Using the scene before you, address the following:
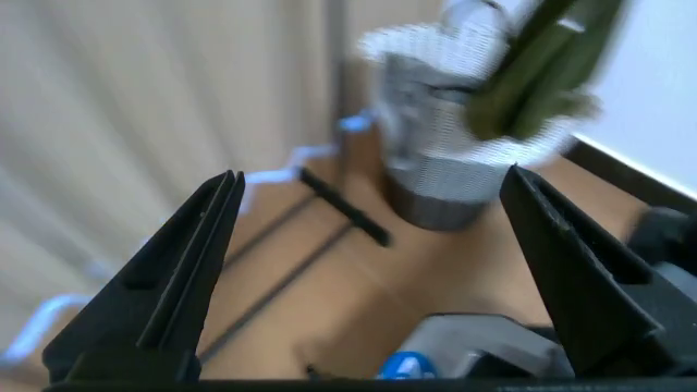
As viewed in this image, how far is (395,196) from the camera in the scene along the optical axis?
3.371ft

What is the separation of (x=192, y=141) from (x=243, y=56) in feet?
0.77

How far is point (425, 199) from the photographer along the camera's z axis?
3.082 feet

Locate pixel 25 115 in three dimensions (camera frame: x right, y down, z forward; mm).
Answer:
(-551, -131, 615)

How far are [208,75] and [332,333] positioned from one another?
679mm

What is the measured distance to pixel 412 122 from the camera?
2.269 feet

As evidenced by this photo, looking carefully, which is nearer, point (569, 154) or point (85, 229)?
point (85, 229)

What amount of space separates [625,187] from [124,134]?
1407 millimetres

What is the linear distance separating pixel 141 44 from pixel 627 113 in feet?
4.20

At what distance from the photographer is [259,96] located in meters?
0.92

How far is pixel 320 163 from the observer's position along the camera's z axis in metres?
1.20

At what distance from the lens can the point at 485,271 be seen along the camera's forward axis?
3.204ft

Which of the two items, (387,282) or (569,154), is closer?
(387,282)

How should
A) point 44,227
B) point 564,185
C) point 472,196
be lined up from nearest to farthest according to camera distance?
point 44,227 → point 472,196 → point 564,185

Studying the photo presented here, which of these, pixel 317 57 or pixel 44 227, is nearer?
pixel 44 227

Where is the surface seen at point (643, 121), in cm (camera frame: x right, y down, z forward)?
(86.7, -20.5, 102.8)

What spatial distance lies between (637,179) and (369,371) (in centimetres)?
99.5

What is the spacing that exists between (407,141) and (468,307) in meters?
0.48

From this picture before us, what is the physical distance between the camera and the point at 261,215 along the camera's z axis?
1.08 metres

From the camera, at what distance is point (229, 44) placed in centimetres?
79.0

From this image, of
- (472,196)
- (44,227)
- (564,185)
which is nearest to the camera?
(44,227)

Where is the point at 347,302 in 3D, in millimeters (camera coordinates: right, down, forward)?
(9, 285, 924)

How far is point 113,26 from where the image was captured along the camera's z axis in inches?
24.51
